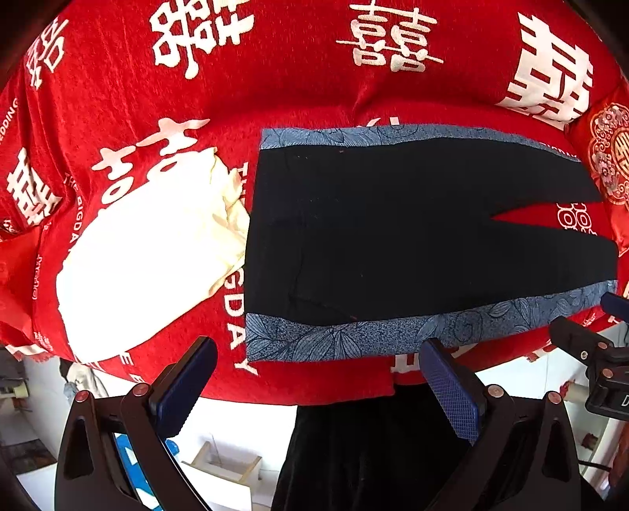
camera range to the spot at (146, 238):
0.350 m
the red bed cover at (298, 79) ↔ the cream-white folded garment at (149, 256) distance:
0.402 m
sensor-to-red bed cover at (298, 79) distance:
0.331 m
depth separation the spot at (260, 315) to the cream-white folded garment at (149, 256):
0.071 m
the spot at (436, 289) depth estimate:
0.287 m
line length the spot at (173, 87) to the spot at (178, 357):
0.467 m
